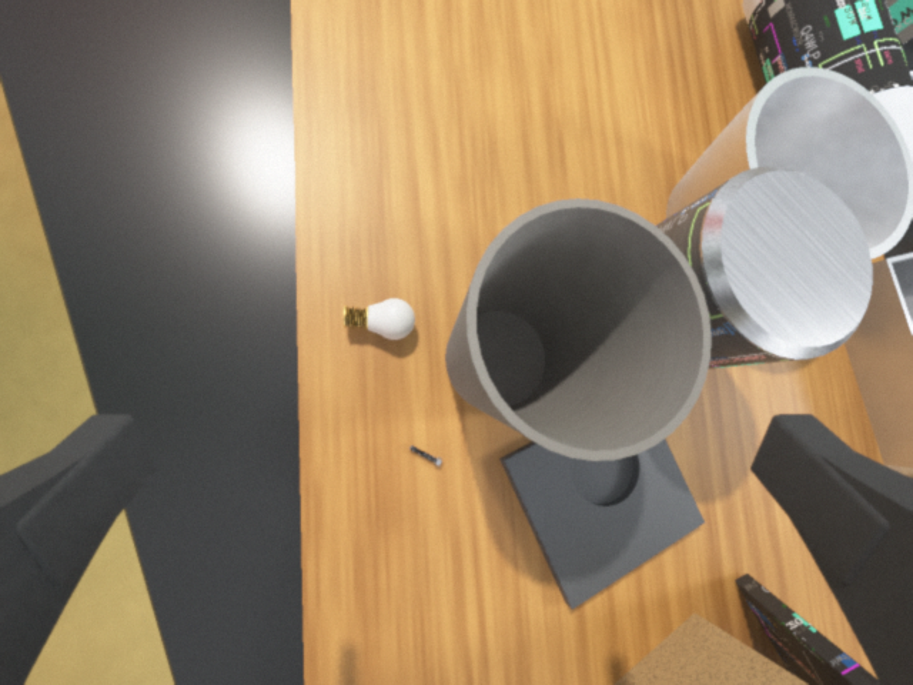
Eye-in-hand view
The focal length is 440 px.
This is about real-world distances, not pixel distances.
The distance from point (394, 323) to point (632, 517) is 16.6 centimetres.
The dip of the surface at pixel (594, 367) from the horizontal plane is 83°.
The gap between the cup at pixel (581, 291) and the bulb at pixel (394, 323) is 1.9 centimetres.
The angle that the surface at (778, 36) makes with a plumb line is 1°.
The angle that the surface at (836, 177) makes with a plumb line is 10°.
